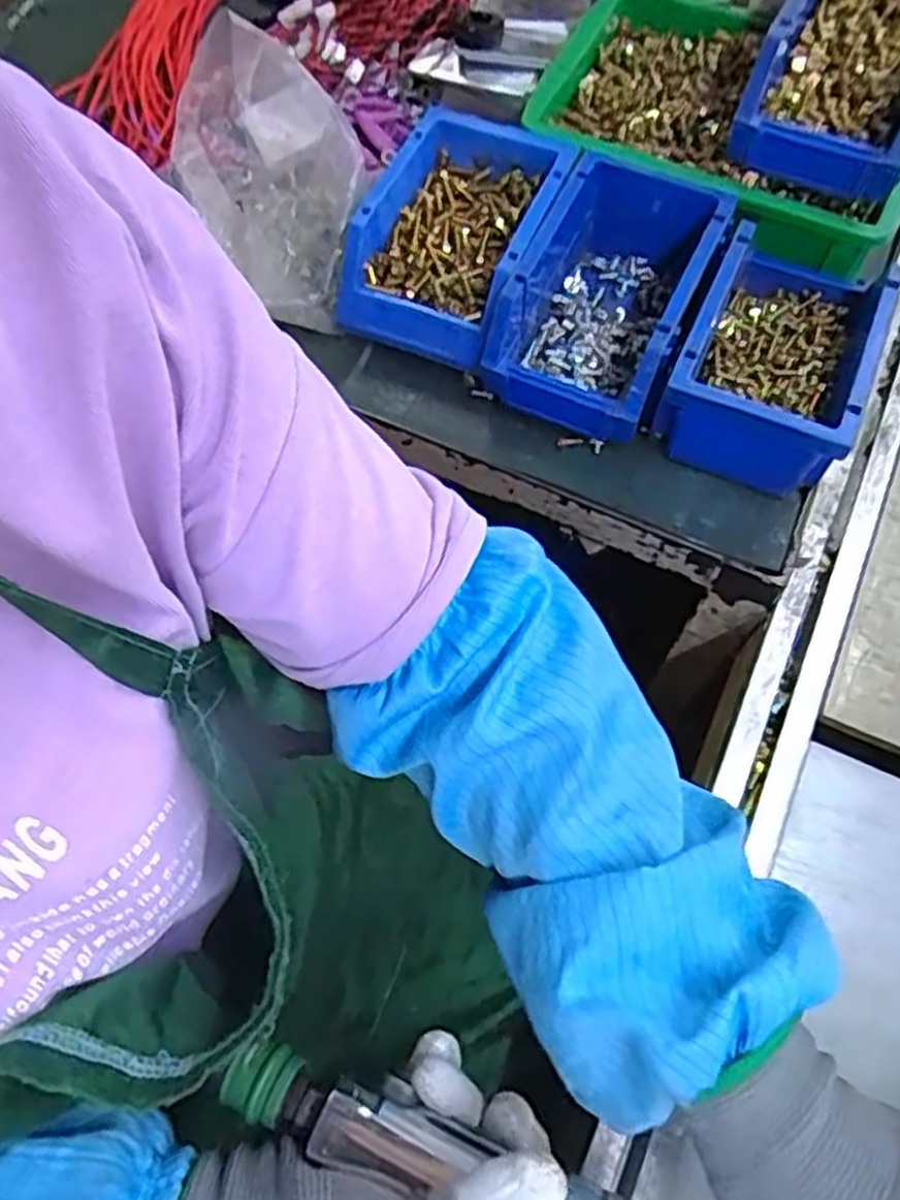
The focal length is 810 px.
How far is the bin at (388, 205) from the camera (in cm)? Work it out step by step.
Edges: (501, 124), (393, 347)
Real size ≈ 16.0 cm
Size in the image = sqrt((501 - 393)^2 + (347 - 124)^2) = 248 px
Distance = focal length * real size / size in the image = 810 * 16.0 / 248 = 52.3 cm
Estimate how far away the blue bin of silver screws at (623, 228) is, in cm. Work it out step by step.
Edges: (653, 174), (543, 420)
Real size ≈ 17.2 cm
Size in the image = sqrt((653 - 543)^2 + (420 - 174)^2) = 269 px
Distance = focal length * real size / size in the image = 810 * 17.2 / 269 = 51.8 cm
